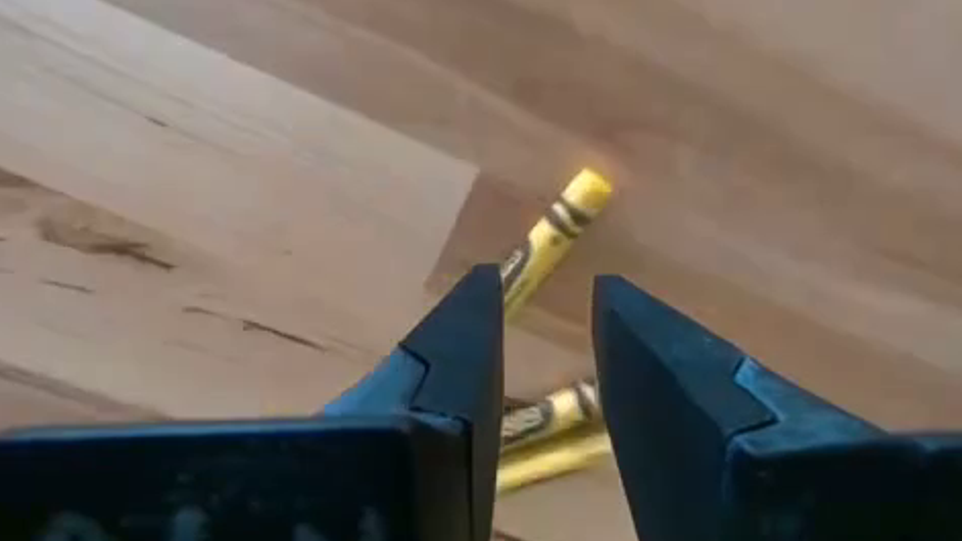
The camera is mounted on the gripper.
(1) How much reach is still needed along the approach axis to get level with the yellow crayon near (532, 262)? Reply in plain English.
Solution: The forward distance from the fingertips along the tool axis to the yellow crayon near (532, 262) is 0.041 m.
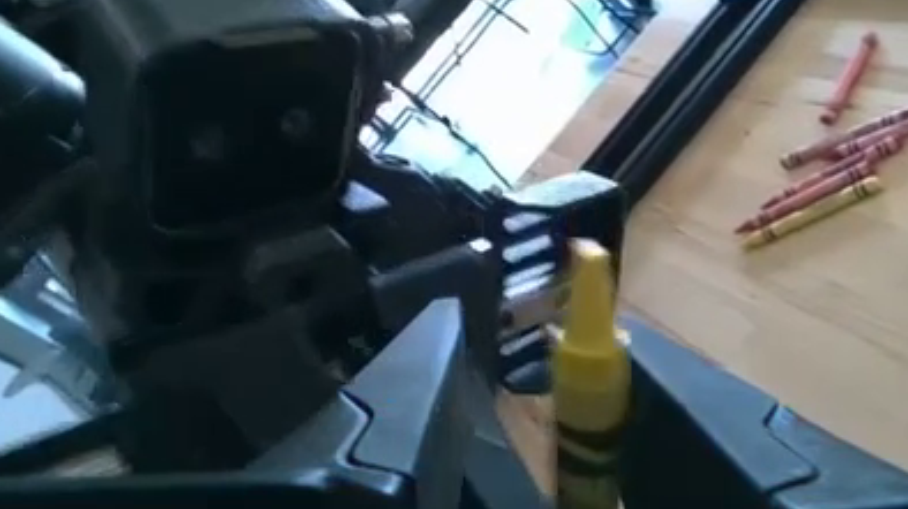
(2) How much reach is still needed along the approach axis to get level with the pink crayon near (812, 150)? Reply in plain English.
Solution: The forward distance from the fingertips along the tool axis to the pink crayon near (812, 150) is 0.383 m.
